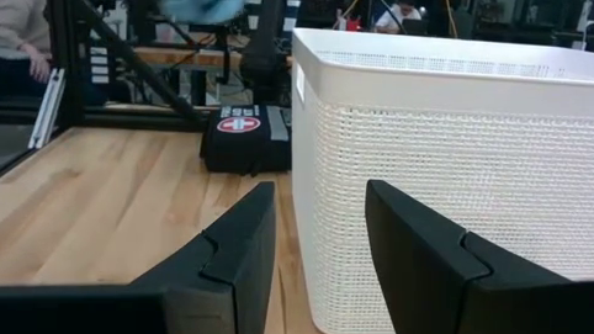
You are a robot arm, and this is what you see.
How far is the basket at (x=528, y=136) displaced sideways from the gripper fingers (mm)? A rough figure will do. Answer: 129 right
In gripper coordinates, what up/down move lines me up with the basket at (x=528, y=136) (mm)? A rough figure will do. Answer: 27 down
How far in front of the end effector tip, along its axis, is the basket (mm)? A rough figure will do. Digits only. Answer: 125
